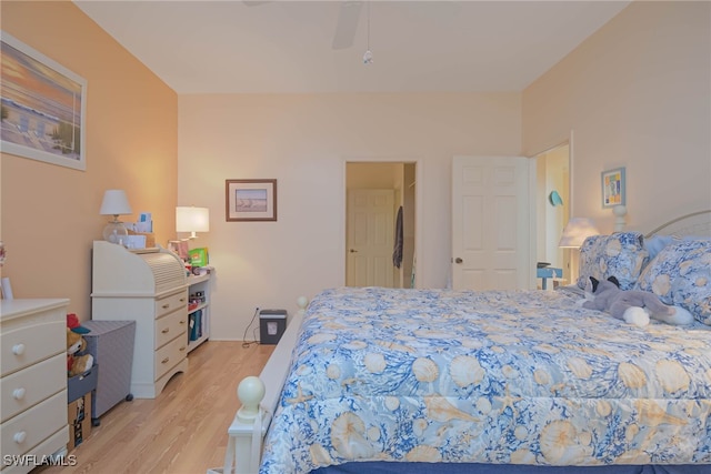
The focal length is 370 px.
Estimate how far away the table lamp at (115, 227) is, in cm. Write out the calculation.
Edges: (119, 189), (110, 241)
Physical span ≈ 38.8 cm
Span in the image = √((119 − 110)² + (241 − 189)²) = 53 px
Distance = focal length × physical span ÷ span in the image = 370 × 38.8 ÷ 53 = 270.9 cm
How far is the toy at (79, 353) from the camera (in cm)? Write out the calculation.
Edges: (70, 329), (71, 377)
Physical span ≈ 26.6 cm
Span in the image = √((71 − 70)² + (377 − 329)²) = 48 px
Distance = focal length × physical span ÷ span in the image = 370 × 26.6 ÷ 48 = 205.0 cm
